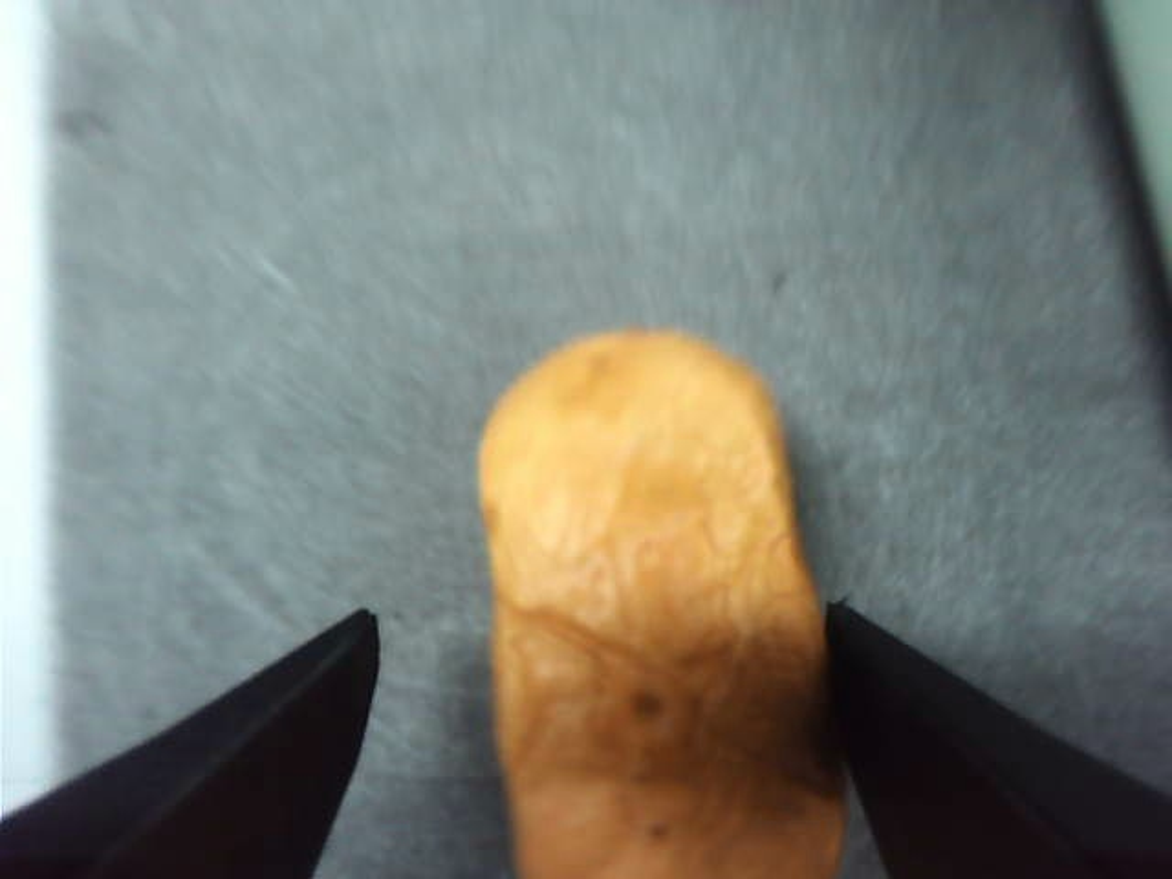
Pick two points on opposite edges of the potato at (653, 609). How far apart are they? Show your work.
Physical size ≈ 4.1 cm
Opposite edges: (494, 621), (817, 598)
Apparent size = √((817 - 494)² + (621 - 598)²) = 324 px
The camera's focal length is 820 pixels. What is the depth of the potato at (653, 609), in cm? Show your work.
Depth = focal length · physical size / apparent size = 820 · 4.1 / 324 = 10.4 cm
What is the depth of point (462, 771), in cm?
14.7
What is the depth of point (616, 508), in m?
0.103
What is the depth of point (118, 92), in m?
0.169
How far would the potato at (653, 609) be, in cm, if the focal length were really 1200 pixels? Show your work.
Depth = focal length · physical size / apparent size = 1200 · 4.1 / 324 = 15.2 cm
